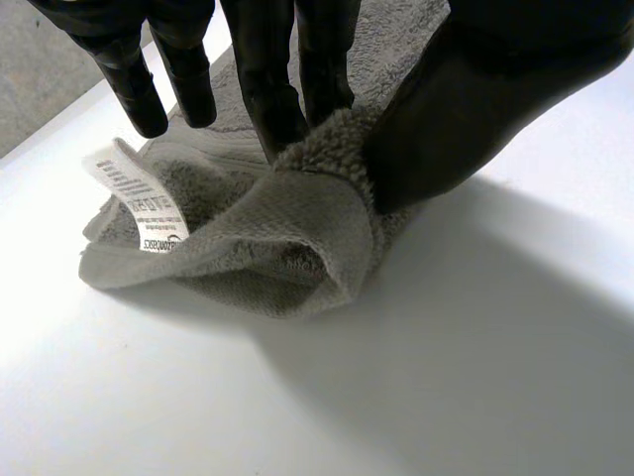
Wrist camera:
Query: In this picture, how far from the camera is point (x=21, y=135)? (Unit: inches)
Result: 23.2 in
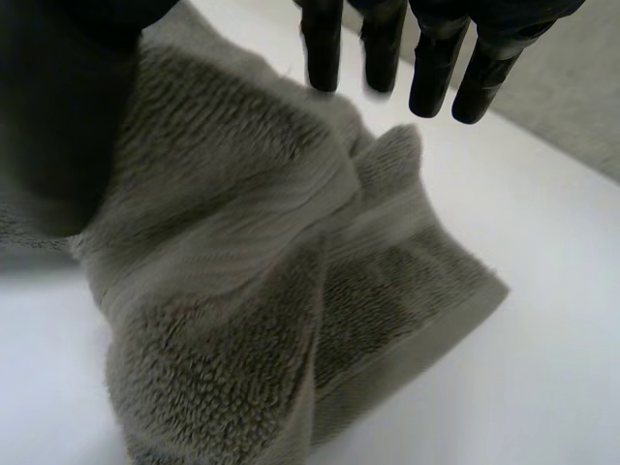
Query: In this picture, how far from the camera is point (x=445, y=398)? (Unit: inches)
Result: 7.9 in
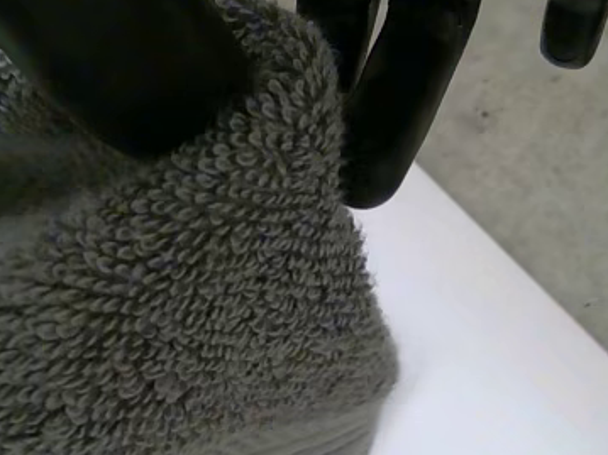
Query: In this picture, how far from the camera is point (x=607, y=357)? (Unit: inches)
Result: 22.3 in
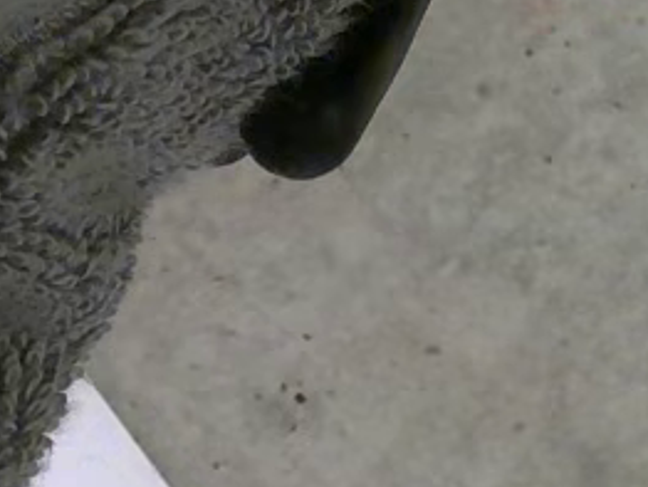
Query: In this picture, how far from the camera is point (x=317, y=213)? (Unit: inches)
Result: 18.8 in
